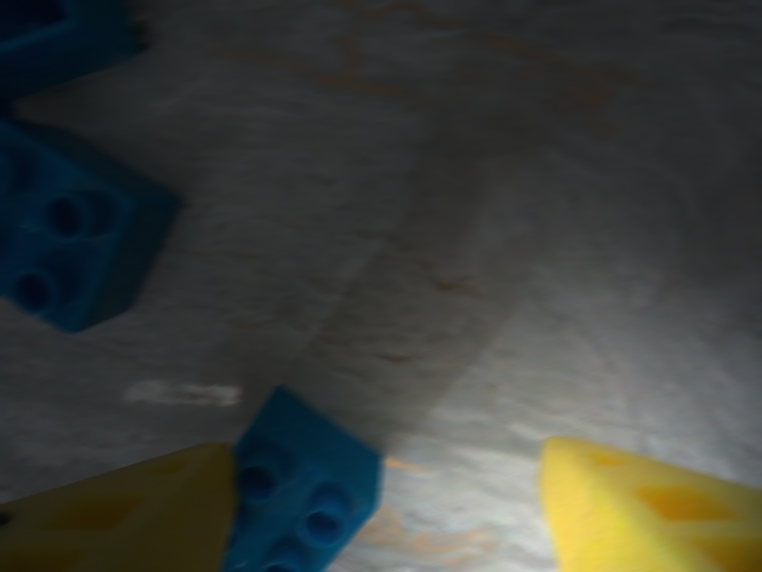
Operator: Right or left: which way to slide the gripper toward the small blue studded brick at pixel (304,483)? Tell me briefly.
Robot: For the small blue studded brick at pixel (304,483), it's left.
